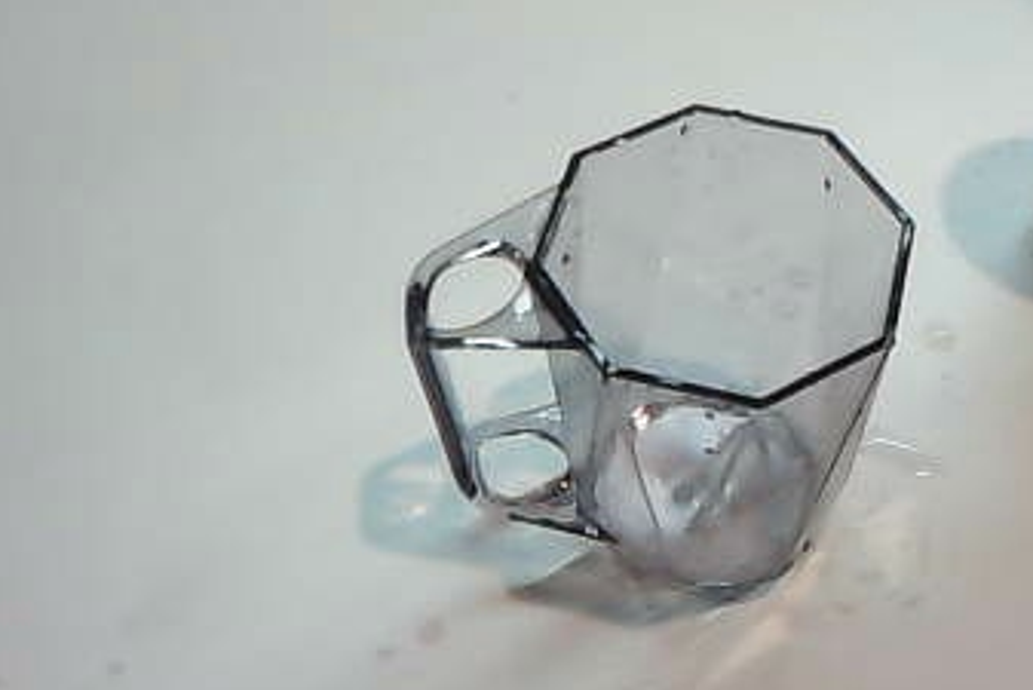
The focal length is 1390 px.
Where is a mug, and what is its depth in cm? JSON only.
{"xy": [703, 286], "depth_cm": 35.0}
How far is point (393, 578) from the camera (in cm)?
35.1
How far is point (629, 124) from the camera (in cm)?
45.7
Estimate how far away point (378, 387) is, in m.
0.387
